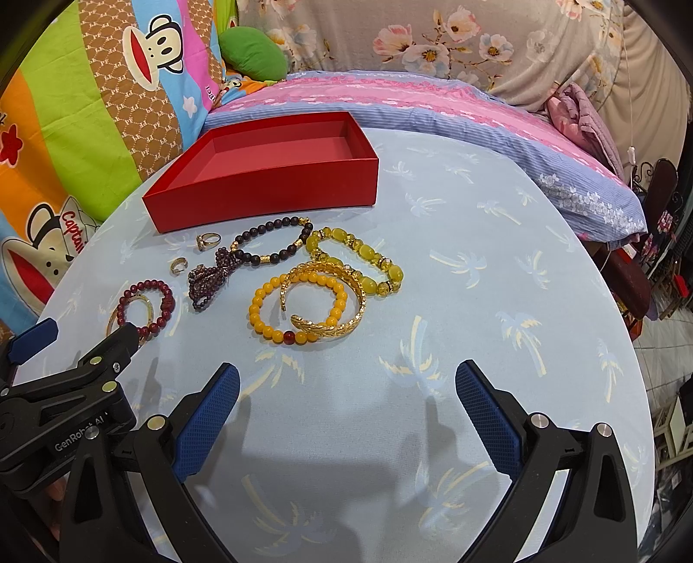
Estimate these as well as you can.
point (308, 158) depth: 0.338 m
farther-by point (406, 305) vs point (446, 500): 0.082 m
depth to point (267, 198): 0.233 m
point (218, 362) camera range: 0.152 m
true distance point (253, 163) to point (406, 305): 0.304 m
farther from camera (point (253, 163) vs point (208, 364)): Point (253, 163)
